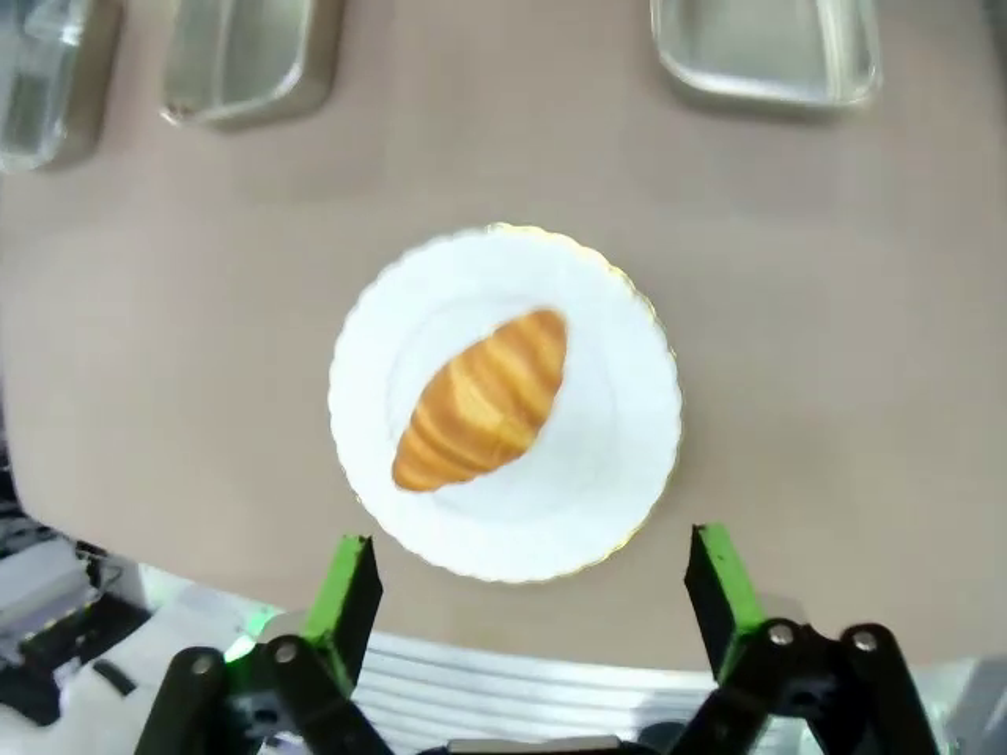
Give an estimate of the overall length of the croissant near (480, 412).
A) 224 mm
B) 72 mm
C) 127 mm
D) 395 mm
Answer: C)
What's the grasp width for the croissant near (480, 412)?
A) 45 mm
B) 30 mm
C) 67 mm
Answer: C)
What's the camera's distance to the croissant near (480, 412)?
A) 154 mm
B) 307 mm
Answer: B)
